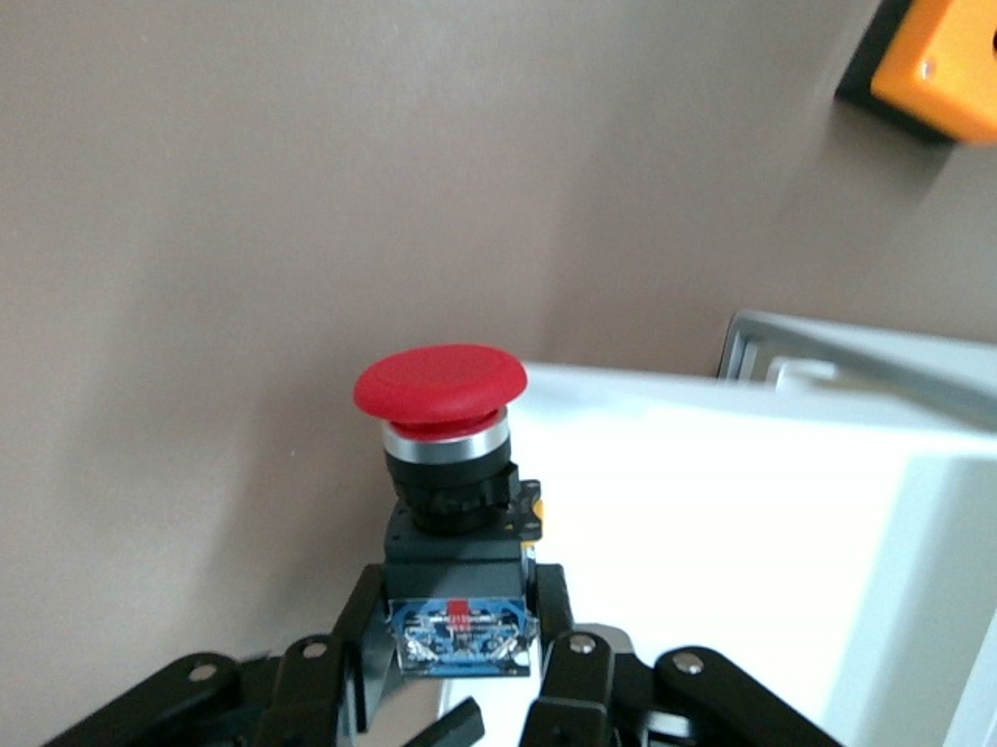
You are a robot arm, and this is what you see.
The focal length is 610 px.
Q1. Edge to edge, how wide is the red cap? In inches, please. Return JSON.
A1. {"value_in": 1.6}

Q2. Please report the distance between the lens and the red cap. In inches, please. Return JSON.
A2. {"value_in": 5.3}

